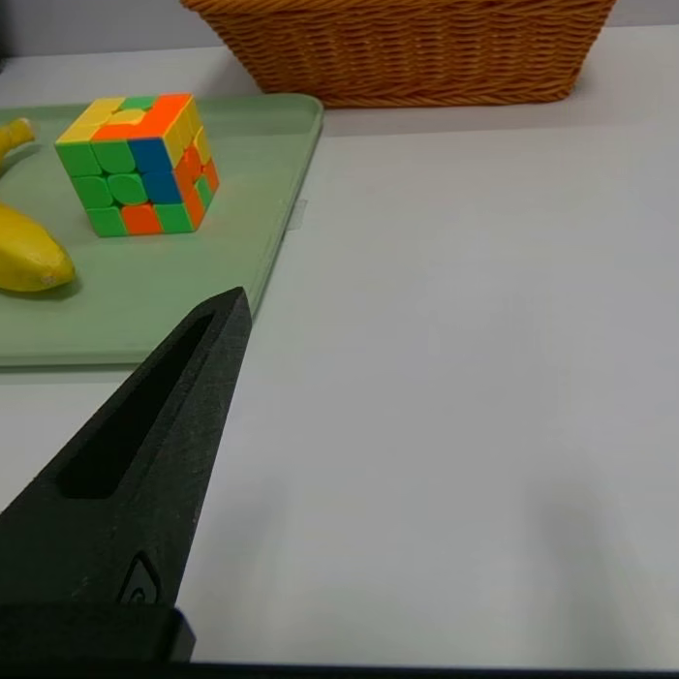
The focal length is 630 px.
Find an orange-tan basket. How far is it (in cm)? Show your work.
Location: (356, 43)
Endpoints: (226, 44), (591, 44)
Apparent size = 591 - 226 = 365 px
Actual size ≈ 24.2 cm
Distance from the camera = focal length × actual size / apparent size = 630 × 24.2 / 365 = 41.8 cm
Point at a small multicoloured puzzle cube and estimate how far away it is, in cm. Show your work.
Location: (133, 147)
Endpoints: (66, 169), (212, 161)
Apparent size = √((212 - 66)² + (169 - 161)²) = 146 px
Actual size ≈ 7.4 cm
Distance from the camera = focal length × actual size / apparent size = 630 × 7.4 / 146 = 31.9 cm
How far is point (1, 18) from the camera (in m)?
0.580
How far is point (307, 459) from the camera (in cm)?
22.5
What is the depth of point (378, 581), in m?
0.190
